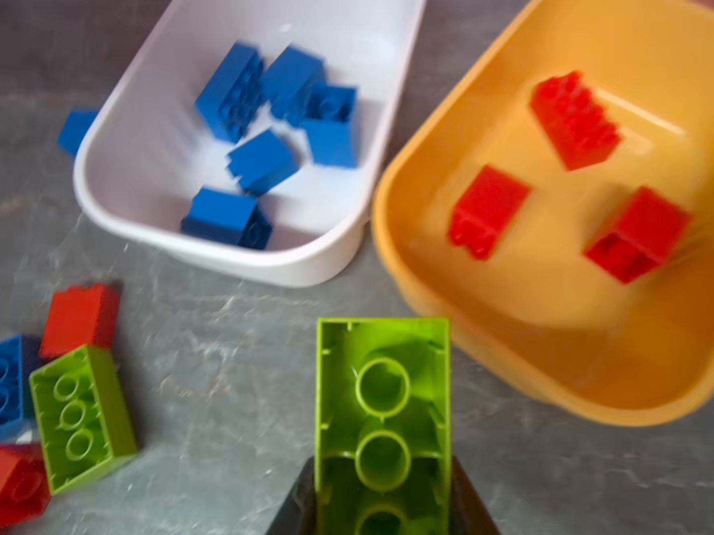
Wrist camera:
**Question:** Counting objects from the left edge of the photo, would the green brick @ (88, 442) be counted before the blue brick @ (230, 97)?
A. no
B. yes
**Answer:** B

**Question:** Which would survive longer if the image were gradually cropped from the right: the green brick @ (88, 442) or the blue brick @ (230, 97)?
A. the blue brick
B. the green brick
**Answer:** B

